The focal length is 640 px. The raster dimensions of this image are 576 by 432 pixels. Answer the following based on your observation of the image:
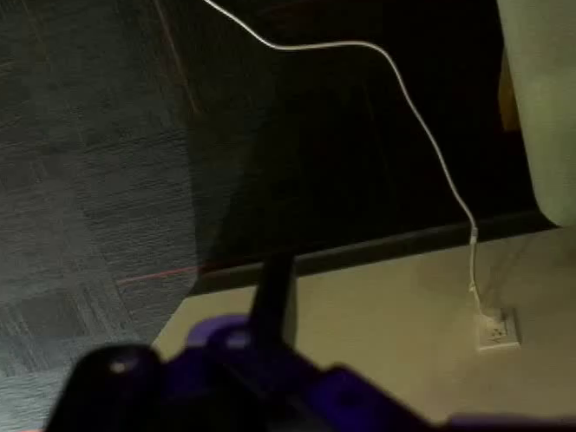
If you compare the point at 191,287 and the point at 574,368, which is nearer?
the point at 574,368

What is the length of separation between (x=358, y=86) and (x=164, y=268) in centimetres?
78.2

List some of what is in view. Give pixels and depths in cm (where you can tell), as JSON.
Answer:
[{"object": "white cable", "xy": [422, 122]}, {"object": "wall outlet", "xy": [498, 330], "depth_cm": 112.9}]

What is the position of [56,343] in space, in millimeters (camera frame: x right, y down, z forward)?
(-722, 400, 2087)

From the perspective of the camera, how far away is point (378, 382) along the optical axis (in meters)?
1.110

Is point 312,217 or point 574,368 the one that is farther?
point 312,217

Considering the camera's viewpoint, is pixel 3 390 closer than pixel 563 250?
No

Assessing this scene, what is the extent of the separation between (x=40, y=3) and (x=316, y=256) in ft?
3.067

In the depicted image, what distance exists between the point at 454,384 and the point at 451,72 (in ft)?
2.507

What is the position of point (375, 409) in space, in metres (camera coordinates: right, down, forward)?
(0.012, 0.027, 0.089)

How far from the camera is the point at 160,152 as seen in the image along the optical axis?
172.8 cm

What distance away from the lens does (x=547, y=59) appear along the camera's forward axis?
90.5cm

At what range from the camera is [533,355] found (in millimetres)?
1043

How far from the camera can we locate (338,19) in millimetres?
1488

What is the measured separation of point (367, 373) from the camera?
114.4 centimetres

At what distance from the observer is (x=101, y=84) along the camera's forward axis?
5.526ft

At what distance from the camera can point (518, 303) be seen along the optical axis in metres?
1.201

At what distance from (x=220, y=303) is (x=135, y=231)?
1.212 ft
